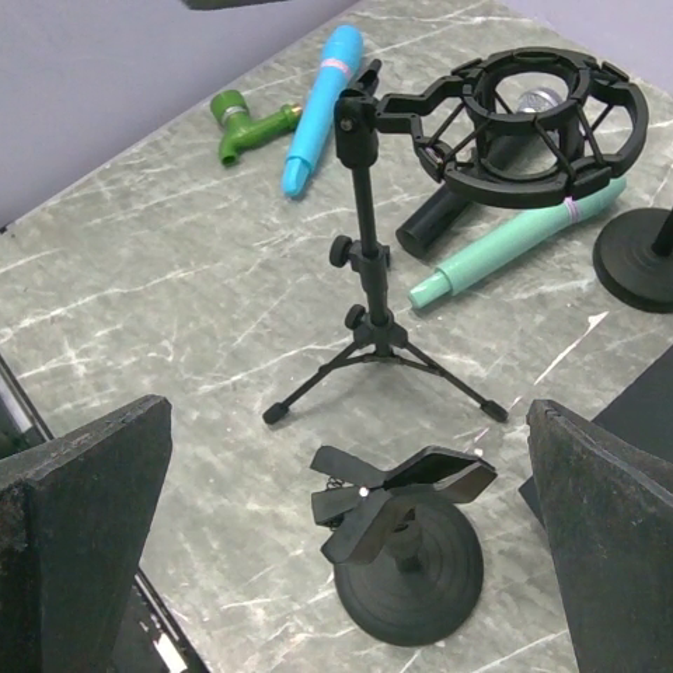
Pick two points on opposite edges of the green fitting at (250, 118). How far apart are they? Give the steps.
True size ≈ 7.0 cm
Edges: (234, 89), (264, 142)
Size in the image = √((264 − 234)² + (142 − 89)²) = 61 px
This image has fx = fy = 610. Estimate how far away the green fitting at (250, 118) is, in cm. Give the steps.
Distance from the camera = focal length × true size / size in the image = 610 × 7.0 / 61 = 70.0 cm
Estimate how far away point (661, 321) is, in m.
0.530
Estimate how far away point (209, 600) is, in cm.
45.1
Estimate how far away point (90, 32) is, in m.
0.623
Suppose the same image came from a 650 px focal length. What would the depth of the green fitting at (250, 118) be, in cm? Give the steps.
Distance from the camera = focal length × true size / size in the image = 650 × 7.0 / 61 = 74.6 cm
